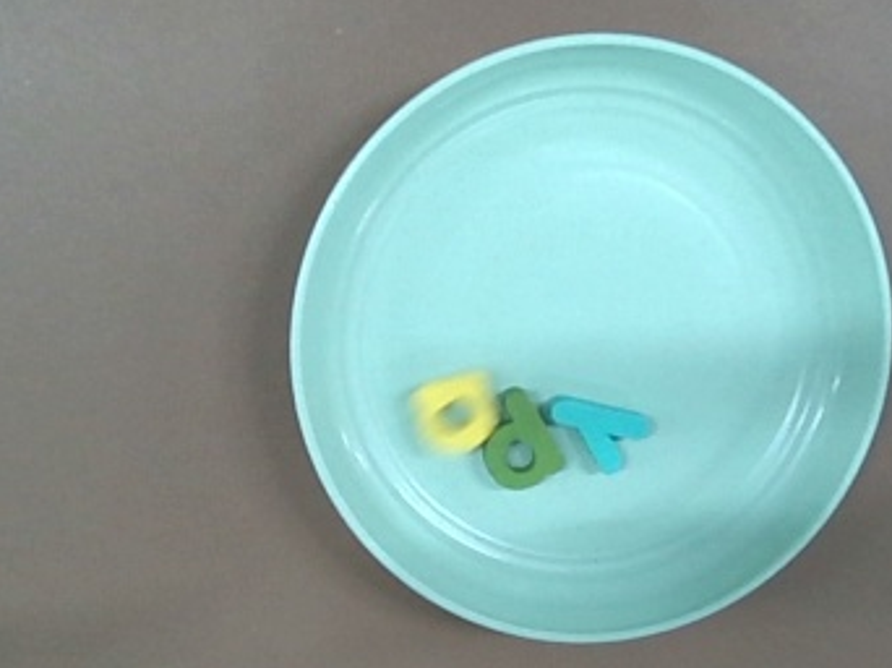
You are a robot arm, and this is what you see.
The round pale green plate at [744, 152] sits 333 mm from the camera.
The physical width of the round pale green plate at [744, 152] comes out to 197 mm.
